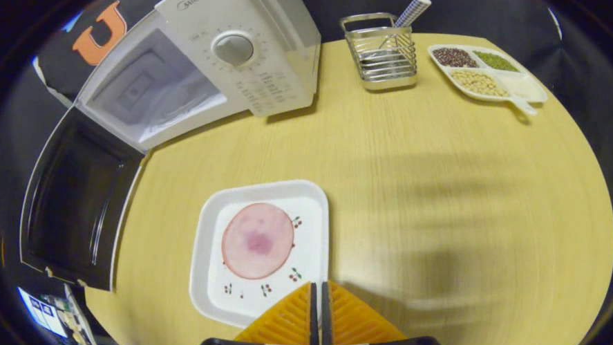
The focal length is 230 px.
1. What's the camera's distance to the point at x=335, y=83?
30.1 cm
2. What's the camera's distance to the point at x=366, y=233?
17.2 cm
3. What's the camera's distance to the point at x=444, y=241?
14.1 cm
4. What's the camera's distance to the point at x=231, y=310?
16.6 cm
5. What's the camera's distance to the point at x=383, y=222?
17.2 cm
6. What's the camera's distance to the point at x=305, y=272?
16.6 cm
